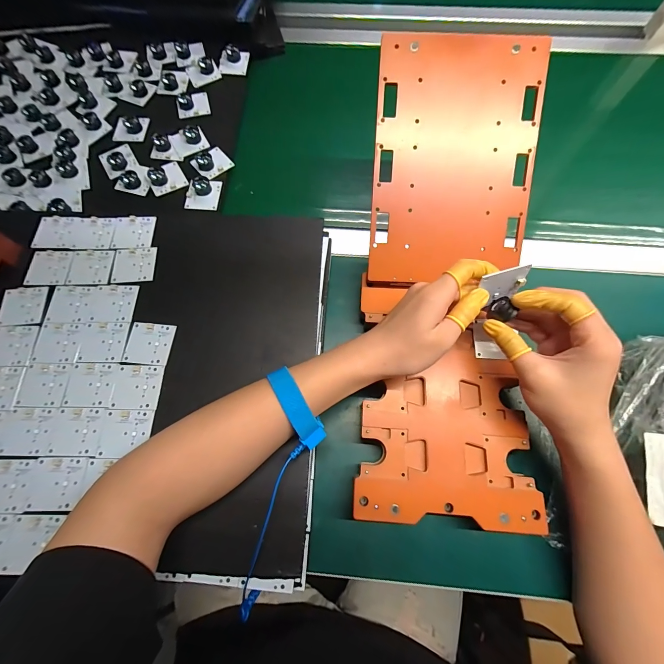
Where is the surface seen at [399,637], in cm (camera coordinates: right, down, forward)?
(8.8, 39.6, 38.2)

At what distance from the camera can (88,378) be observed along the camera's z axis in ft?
0.961

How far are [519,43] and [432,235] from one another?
0.185 m

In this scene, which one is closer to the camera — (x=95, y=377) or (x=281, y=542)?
(x=281, y=542)

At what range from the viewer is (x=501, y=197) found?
0.301m

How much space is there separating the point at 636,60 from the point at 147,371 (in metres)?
0.972

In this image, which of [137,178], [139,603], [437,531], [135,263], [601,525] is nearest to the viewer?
[139,603]

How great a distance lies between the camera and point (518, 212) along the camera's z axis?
0.996 ft

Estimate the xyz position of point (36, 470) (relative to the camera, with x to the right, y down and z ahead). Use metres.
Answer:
(-0.268, 0.126, 0.268)

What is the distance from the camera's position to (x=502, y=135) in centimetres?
29.2

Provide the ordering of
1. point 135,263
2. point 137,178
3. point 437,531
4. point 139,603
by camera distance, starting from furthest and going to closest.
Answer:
point 137,178 → point 135,263 → point 437,531 → point 139,603

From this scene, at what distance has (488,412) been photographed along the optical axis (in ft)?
0.956

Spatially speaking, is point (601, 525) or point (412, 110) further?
point (412, 110)

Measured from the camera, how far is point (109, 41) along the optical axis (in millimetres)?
460

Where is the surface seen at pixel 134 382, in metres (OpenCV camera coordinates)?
(-0.196, 0.050, 0.293)

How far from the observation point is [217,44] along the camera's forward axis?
468 mm

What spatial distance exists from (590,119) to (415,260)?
2.292 ft

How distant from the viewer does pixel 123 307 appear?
1.045ft

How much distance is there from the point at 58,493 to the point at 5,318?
0.629ft

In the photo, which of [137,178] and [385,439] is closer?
[385,439]

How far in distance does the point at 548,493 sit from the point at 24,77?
879 mm

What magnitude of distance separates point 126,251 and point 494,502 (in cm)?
46.3

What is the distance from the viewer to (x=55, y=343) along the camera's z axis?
304 mm
